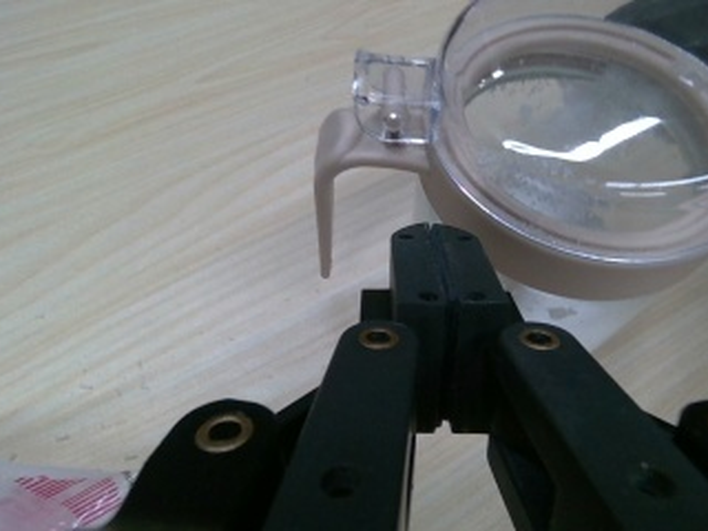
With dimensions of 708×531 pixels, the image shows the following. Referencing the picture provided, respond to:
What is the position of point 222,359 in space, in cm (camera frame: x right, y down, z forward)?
(-4.8, 3.5, 18.3)

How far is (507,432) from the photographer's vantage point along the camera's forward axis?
2.91 inches

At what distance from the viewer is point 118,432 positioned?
0.566 ft

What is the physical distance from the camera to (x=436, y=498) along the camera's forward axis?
154mm

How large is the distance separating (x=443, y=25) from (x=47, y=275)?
0.779 ft

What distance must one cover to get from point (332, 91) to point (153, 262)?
4.83 inches

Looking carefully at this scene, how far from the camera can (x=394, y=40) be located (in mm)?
270

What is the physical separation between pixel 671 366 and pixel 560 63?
4.82 inches

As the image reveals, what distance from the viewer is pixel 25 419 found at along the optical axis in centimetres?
17.7

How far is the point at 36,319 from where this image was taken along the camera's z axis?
7.70 inches

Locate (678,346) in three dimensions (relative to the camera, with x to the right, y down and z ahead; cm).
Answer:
(12.5, 3.1, 17.4)

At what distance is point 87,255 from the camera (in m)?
0.209

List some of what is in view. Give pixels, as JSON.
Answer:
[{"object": "beige lever", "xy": [330, 182]}, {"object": "lid", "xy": [605, 122]}]

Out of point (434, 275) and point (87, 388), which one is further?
point (87, 388)

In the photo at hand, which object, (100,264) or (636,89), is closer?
(636,89)

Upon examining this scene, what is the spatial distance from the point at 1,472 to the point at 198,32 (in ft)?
0.807

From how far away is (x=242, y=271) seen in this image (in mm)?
202

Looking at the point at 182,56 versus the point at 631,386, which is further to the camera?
the point at 182,56
